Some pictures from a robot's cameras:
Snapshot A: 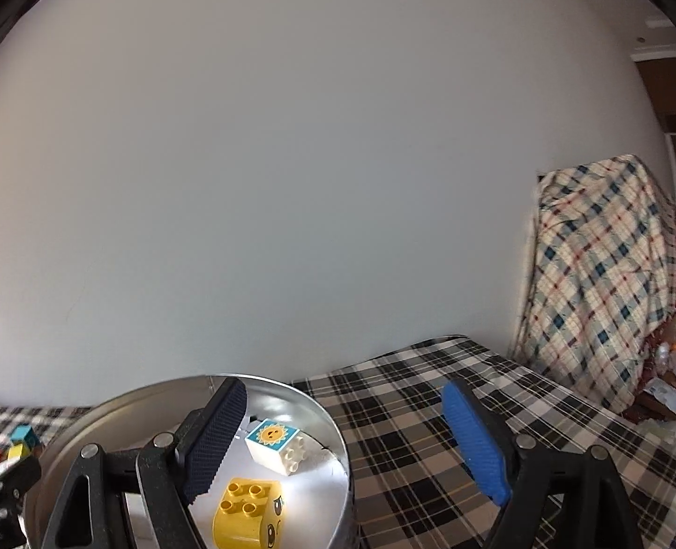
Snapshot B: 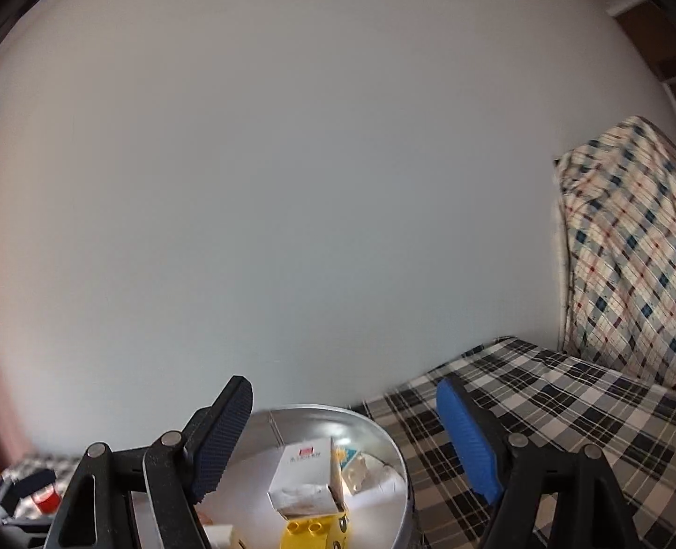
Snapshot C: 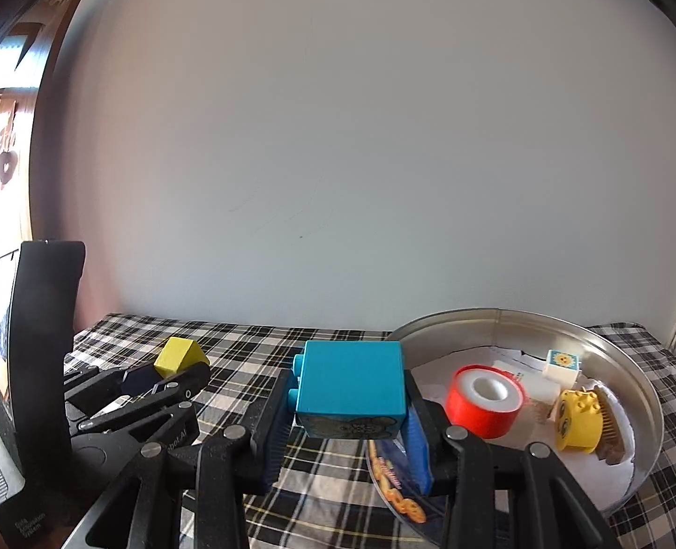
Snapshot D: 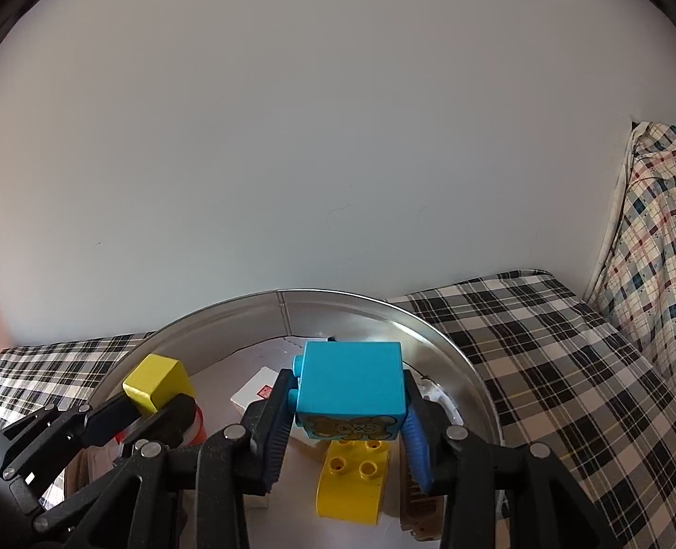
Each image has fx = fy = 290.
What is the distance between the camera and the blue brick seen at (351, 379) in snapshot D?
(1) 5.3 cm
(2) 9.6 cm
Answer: (2)
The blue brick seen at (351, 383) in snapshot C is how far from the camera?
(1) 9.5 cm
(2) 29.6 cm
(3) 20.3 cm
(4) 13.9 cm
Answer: (1)
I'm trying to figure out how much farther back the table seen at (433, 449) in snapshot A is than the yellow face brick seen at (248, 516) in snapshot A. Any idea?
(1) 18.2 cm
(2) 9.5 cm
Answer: (2)
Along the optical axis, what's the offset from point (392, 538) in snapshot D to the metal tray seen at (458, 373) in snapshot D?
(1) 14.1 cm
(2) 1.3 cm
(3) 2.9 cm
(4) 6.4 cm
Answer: (4)
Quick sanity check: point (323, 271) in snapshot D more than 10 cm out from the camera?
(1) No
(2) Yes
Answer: (2)
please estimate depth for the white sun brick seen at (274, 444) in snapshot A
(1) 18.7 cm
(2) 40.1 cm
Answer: (1)
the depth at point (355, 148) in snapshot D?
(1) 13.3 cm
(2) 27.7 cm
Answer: (2)
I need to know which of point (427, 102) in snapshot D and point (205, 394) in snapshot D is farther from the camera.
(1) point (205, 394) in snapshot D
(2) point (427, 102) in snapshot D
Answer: (2)
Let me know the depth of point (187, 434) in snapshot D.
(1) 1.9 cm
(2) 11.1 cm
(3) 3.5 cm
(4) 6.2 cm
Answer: (2)
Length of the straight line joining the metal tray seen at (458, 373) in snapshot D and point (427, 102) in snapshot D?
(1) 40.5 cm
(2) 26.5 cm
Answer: (2)
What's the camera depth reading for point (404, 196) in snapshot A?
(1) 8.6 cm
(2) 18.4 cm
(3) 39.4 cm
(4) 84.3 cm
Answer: (3)
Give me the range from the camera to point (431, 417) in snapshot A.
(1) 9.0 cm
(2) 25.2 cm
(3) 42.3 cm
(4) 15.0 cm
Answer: (2)
